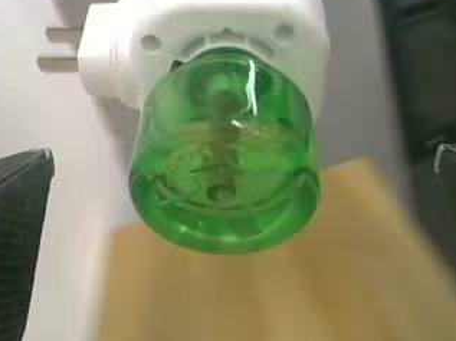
Width of the green liquid bottle at pixel (x=225, y=174) please. Answer: 41 millimeters
